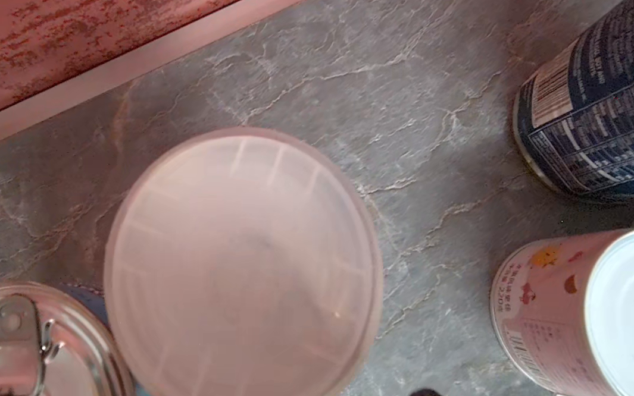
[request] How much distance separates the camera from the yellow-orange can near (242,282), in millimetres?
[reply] 91 mm.
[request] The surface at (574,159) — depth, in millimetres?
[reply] 239 mm.
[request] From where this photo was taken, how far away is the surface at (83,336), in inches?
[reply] 4.5 in.
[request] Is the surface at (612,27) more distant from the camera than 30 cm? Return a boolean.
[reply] False
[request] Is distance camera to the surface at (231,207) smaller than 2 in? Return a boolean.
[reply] False
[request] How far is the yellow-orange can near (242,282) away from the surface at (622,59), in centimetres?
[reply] 19.2 cm.
